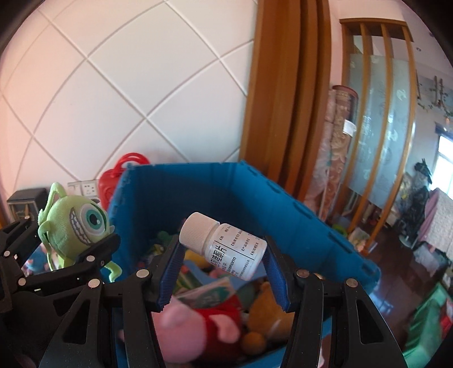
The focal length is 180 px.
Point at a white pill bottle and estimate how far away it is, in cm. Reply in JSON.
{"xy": [227, 247], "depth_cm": 9.1}
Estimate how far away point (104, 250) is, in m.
0.114
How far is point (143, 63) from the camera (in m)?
0.504
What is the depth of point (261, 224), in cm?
48.7
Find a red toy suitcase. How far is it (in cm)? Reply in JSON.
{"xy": [109, 179], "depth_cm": 54.1}
